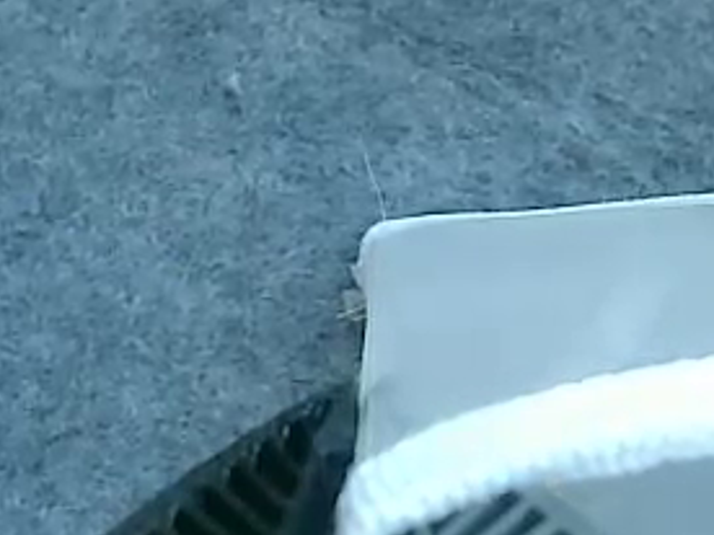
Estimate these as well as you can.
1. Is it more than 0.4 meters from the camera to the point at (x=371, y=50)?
No.
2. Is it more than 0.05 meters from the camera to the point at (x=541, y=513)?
Yes.
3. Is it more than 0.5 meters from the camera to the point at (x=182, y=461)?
No.
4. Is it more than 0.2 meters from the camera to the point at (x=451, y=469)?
No.
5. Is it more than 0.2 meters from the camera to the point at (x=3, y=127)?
Yes.
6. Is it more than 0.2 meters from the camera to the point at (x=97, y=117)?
Yes.
